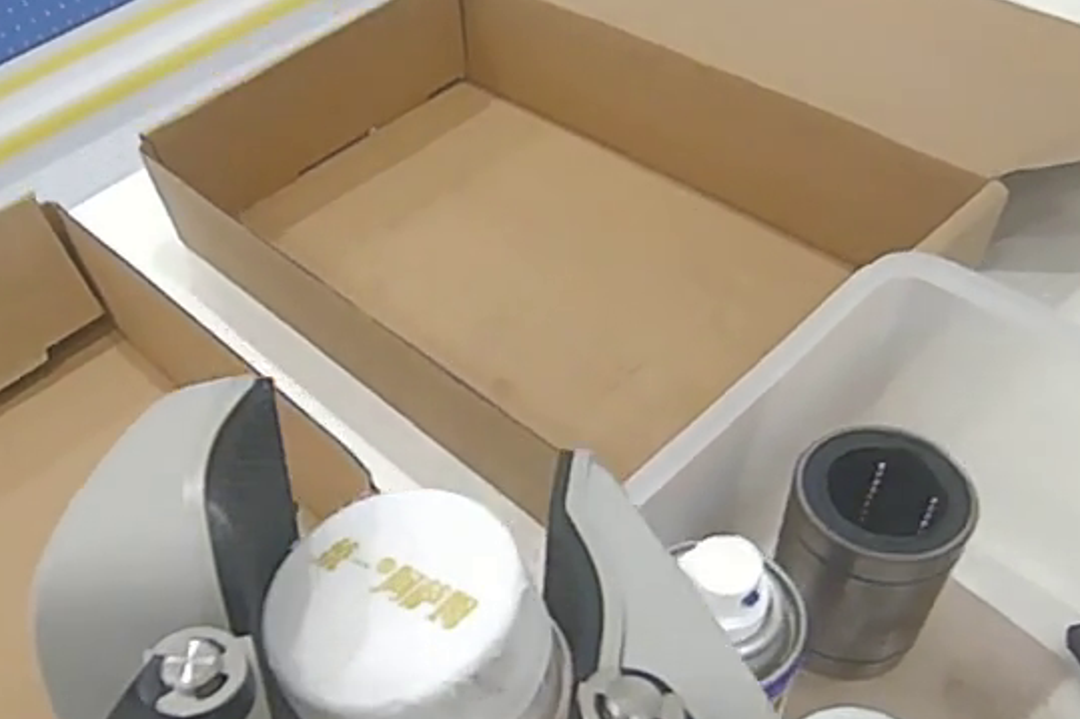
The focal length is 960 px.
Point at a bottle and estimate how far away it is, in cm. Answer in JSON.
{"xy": [405, 625], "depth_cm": 11.5}
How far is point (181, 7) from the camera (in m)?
2.473
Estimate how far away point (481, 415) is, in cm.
33.9
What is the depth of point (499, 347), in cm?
43.2
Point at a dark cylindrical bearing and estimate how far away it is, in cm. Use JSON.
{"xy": [894, 479], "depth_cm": 29.3}
